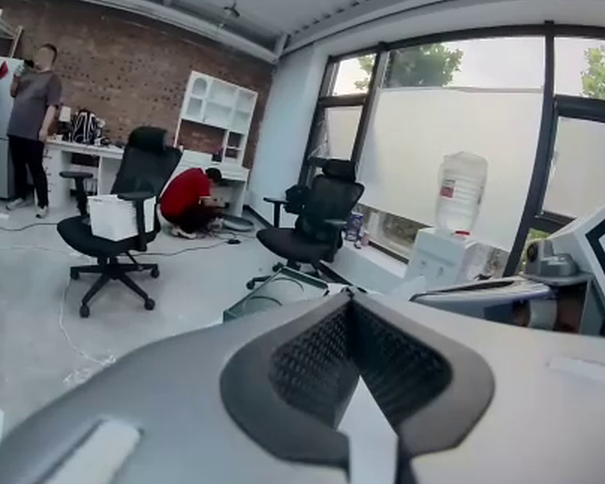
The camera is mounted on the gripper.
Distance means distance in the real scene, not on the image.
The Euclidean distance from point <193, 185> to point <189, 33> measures 2.21 m.
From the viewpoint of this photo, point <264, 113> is 3.29 m away.
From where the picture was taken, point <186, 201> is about 2.24 m away.
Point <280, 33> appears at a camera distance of 2.47 m.
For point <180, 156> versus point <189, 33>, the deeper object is point <189, 33>.
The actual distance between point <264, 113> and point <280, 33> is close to 1.28 m.
